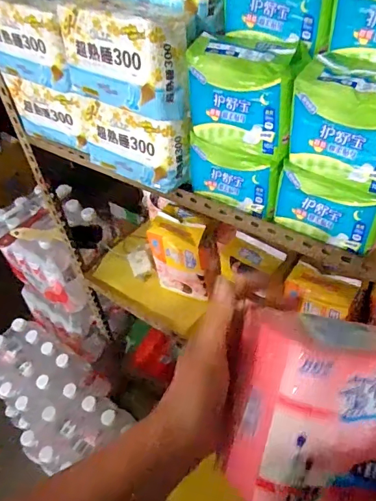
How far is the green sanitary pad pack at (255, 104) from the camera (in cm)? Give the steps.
Edge pixels: (254, 36), (255, 155)
True size ≈ 14.2 cm
Apparent size = √((255 − 254)² + (155 − 36)²) = 119 px
Focal length ≈ 420 px
Depth = focal length × true size ÷ apparent size = 420 × 14.2 ÷ 119 = 50.1 cm
